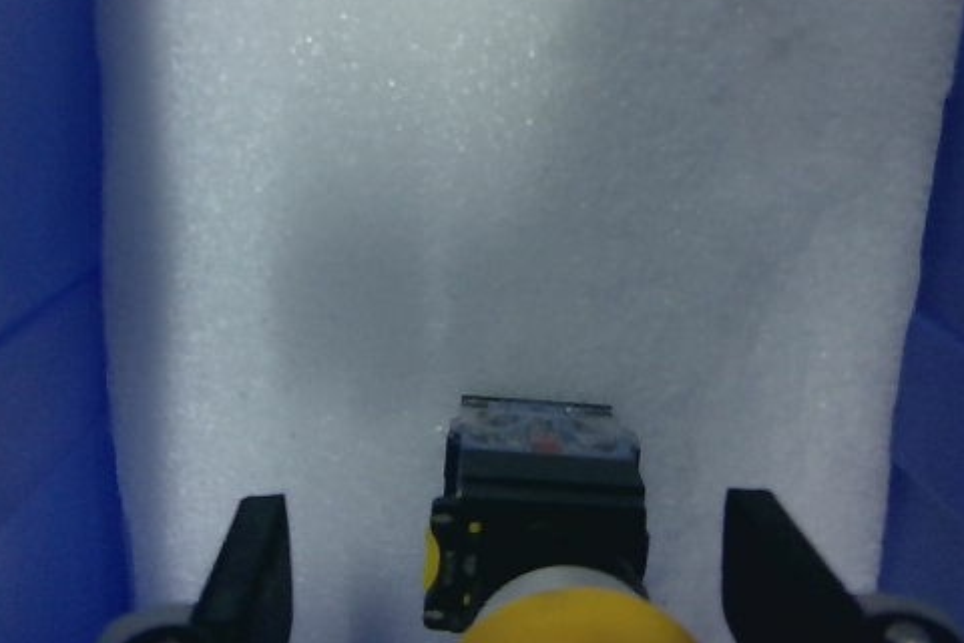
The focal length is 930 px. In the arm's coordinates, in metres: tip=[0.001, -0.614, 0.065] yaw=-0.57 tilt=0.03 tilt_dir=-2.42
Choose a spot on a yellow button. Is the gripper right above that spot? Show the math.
Yellow button: at (432, 557)
Going straight down, the gripper lands at: (501, 532)
Gap right in the picture ≈ -0.012 m
Gap up in the picture ≈ -0.003 m
Picture right, in the arm's axes = (cos(yaw), sin(yaw)) = (cos(-0.57), sin(-0.57)) = (0.842, -0.540)
Picture up, in the arm's axes = (-sin(yaw), cos(yaw)) = (0.540, 0.842)
Move = gap right × picture right + gap up × picture up = -0.012 × (0.842, -0.540) + (-0.003) × (0.540, 0.842) = (-0.012, 0.004) m
New position = tip + move = (0.001, -0.614) + (-0.012, 0.004) = (-0.011, -0.610) m
Length of the move = √((-0.012)² + 0.004²) = 0.013 m
Lined up (within 0.02 m)? 0.013 < 0.02, so yes
